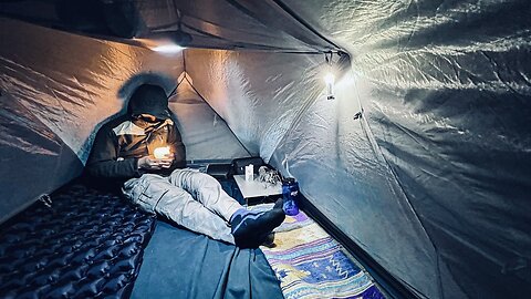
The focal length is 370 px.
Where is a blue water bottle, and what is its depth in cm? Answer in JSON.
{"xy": [290, 196], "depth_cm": 183.8}
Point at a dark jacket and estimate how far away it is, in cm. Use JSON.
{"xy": [133, 144], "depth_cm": 206.2}
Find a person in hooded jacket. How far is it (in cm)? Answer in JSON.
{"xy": [170, 175], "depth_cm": 195.1}
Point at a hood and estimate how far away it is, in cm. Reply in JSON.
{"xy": [149, 102], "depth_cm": 211.4}
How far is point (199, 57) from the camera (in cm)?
236.8
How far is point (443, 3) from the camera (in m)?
0.82
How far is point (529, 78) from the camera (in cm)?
74.3
